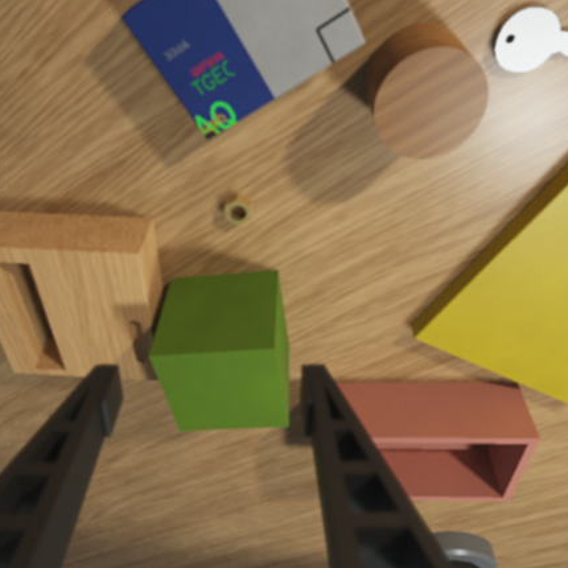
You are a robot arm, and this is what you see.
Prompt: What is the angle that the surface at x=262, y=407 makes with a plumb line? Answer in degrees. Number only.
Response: 90

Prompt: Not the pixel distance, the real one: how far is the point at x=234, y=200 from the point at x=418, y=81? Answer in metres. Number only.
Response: 0.101

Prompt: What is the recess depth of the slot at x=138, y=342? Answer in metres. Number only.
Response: 0.004

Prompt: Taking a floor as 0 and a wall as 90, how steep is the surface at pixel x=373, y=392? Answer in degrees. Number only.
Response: 90

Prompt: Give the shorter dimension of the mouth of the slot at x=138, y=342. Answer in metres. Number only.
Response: 0.007

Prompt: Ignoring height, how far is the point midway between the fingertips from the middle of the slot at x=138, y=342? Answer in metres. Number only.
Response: 0.119

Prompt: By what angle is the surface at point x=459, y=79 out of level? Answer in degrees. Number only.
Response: 0

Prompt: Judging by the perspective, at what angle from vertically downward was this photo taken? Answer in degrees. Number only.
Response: 39

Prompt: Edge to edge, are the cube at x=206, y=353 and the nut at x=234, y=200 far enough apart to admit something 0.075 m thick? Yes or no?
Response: no

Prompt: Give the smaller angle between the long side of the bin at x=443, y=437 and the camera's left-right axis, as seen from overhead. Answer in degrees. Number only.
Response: 2

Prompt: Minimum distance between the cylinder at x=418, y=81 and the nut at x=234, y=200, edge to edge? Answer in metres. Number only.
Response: 0.071

